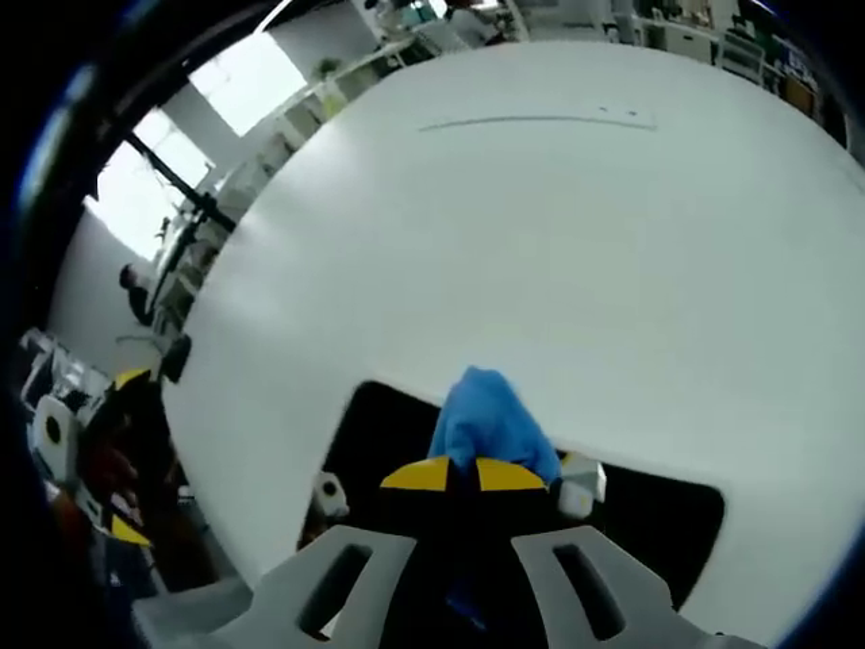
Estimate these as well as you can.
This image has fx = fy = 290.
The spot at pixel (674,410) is 0.000 m above the table.
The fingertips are 0.016 m off the table.
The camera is 0.150 m above the table.
